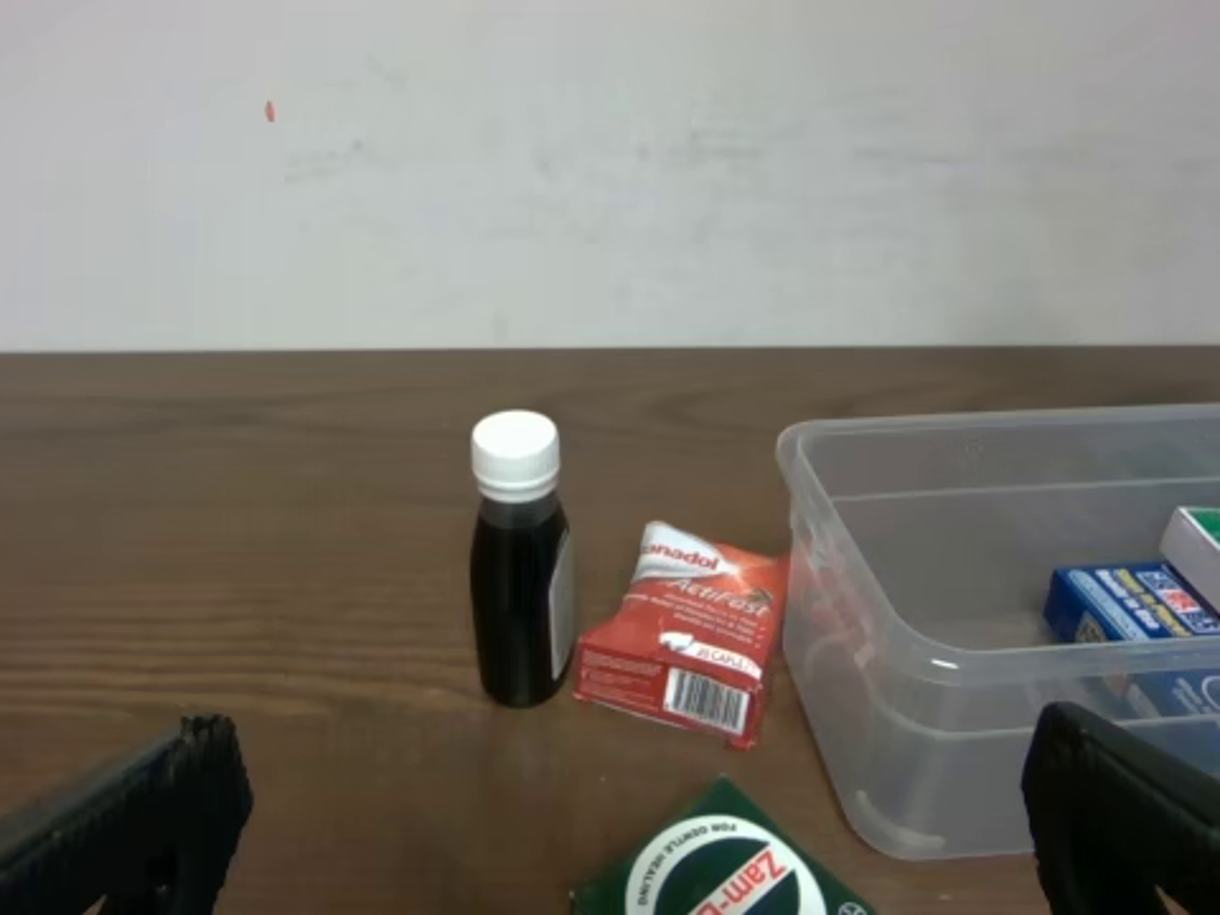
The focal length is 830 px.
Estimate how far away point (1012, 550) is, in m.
0.325
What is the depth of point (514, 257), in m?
0.581
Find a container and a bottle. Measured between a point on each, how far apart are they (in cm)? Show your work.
Container: at (946, 504), depth ~ 31.2 cm
Bottle: at (522, 570), depth ~ 28.9 cm
Offset in the image plane ~ 15.9 cm
Depth offset = 31.2 - 28.9 = 2.3 cm
Total distance = sqrt(offset in the image plane**2 + depth offset**2) = sqrt(15.9**2 + 2.3**2) = 16.1 cm
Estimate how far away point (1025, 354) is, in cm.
61.2
